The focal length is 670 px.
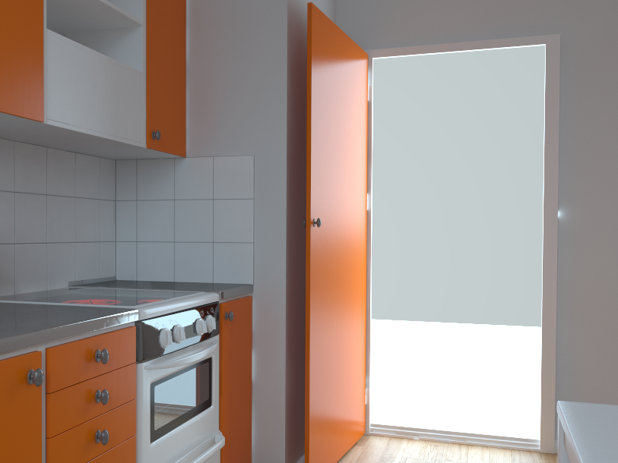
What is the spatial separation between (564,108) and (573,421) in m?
2.56

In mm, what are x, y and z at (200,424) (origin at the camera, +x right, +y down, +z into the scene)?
(-380, 678, 2325)

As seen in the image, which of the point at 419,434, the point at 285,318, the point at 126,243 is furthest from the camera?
the point at 419,434

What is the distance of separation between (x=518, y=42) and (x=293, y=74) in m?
1.25

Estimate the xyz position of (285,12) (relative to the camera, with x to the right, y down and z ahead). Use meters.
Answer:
(-0.10, -0.91, 2.82)

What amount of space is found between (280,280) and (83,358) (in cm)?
127

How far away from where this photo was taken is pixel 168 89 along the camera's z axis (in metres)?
2.76

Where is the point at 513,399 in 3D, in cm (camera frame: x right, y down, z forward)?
(266, 220, 895)

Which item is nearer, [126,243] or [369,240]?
[126,243]

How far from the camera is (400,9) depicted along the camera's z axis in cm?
362

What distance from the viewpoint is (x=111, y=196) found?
2993 mm

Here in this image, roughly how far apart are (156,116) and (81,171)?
1.36 feet

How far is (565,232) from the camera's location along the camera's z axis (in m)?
3.41

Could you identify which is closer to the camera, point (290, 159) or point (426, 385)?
point (290, 159)

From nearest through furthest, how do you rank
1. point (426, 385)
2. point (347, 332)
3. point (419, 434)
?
point (347, 332) → point (419, 434) → point (426, 385)

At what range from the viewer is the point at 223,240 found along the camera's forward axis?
2.89 metres

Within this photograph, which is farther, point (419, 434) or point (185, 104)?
point (419, 434)

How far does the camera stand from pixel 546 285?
3401 mm

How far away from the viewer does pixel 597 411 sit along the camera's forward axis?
1231 mm

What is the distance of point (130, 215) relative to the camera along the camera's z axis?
118 inches

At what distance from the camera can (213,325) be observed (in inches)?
92.9

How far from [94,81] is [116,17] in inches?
14.0

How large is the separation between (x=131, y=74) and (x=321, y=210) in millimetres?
971
